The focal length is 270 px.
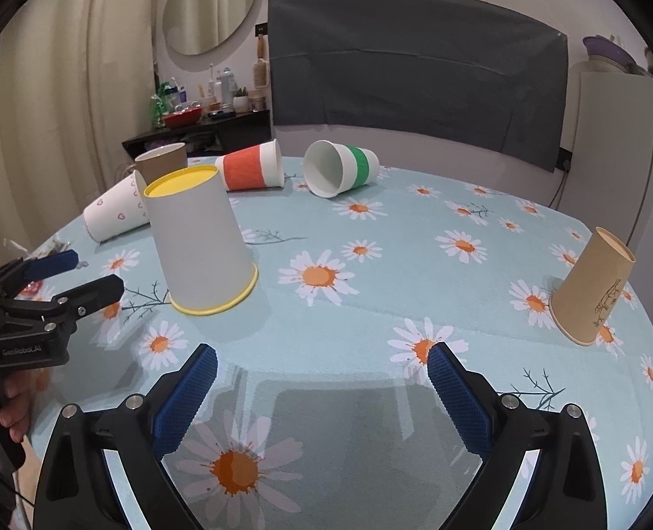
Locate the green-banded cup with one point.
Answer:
(341, 168)

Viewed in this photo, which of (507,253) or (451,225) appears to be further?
(451,225)

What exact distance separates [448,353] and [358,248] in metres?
0.157

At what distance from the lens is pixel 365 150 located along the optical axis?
34.7cm

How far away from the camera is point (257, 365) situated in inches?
5.76

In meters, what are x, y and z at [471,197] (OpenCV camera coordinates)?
(0.235, -0.111, 0.376)

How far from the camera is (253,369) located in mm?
144

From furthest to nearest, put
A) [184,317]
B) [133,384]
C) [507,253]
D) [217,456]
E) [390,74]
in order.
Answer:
[390,74] > [507,253] > [184,317] > [133,384] > [217,456]

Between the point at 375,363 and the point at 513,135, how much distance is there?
3.295 feet

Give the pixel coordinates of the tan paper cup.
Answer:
(592, 287)

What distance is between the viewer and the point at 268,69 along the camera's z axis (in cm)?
85.1

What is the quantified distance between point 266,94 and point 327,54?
306 mm

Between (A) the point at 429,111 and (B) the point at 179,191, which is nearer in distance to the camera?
(B) the point at 179,191

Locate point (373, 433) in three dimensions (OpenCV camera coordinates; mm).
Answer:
(25, 86, 115)

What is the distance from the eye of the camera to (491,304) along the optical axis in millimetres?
188

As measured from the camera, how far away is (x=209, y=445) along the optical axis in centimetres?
10.3

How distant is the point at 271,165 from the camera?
326 millimetres

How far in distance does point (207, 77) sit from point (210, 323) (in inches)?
48.46

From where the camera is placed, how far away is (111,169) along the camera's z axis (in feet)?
2.778
